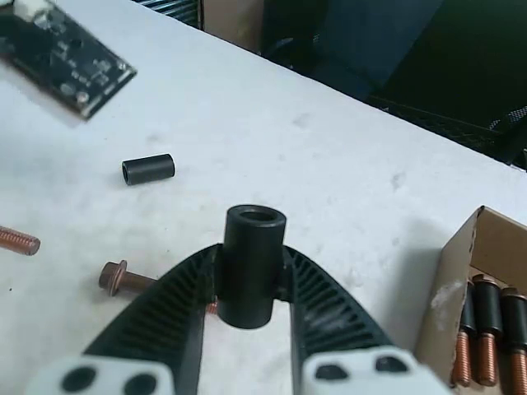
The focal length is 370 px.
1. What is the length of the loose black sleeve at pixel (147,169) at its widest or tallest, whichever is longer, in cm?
about 4 centimeters
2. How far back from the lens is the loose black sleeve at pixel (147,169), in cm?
about 26 centimeters
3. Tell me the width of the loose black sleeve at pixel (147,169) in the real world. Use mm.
about 17 millimeters
